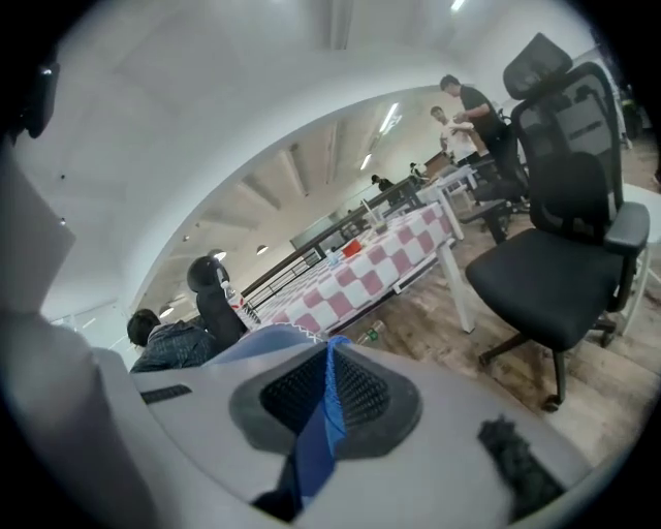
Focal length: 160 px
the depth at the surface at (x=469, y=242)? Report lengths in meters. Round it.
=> In this image, the depth of the surface at (x=469, y=242) is roughly 1.45 m.
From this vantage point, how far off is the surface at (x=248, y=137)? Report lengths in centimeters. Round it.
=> From the viewpoint of this photo, the surface at (x=248, y=137) is 137 cm away.
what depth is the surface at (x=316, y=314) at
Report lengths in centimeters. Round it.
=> From the lens, the surface at (x=316, y=314) is about 53 cm away.
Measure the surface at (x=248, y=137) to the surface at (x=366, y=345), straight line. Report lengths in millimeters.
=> The estimated distance from the surface at (x=366, y=345) to the surface at (x=248, y=137) is 2484 mm.
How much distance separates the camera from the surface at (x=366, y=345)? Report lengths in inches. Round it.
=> The surface at (x=366, y=345) sits 46 in from the camera.
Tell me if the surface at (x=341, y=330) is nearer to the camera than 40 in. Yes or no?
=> No.
